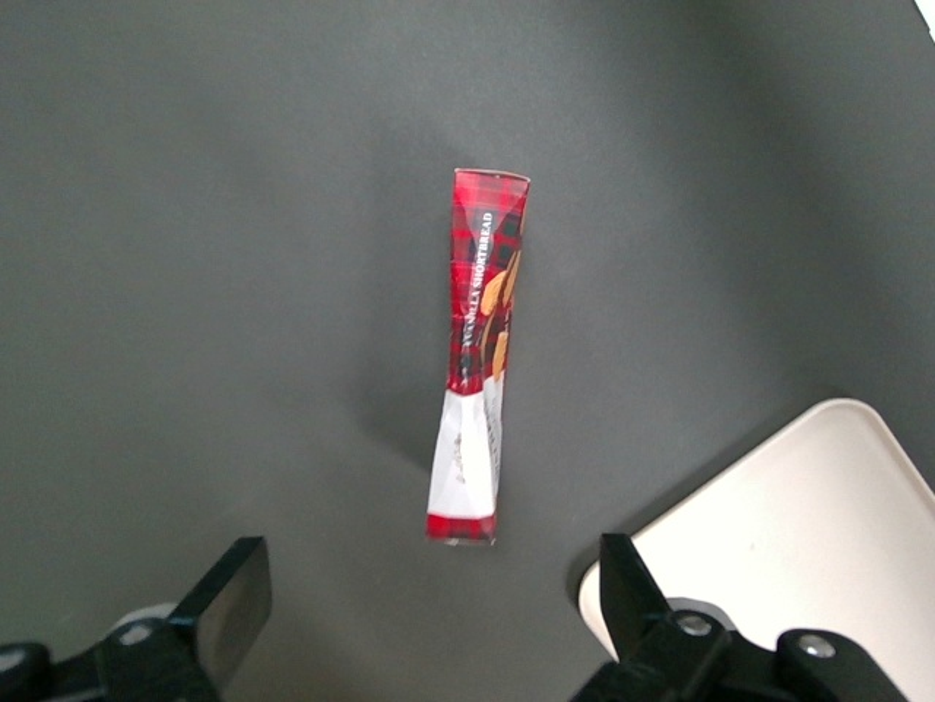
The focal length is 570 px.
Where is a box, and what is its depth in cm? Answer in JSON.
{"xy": [479, 353], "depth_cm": 31.1}
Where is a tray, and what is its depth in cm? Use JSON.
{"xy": [818, 528], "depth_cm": 43.3}
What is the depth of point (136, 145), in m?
0.40
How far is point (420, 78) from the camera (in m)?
0.39
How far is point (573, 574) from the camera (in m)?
0.44
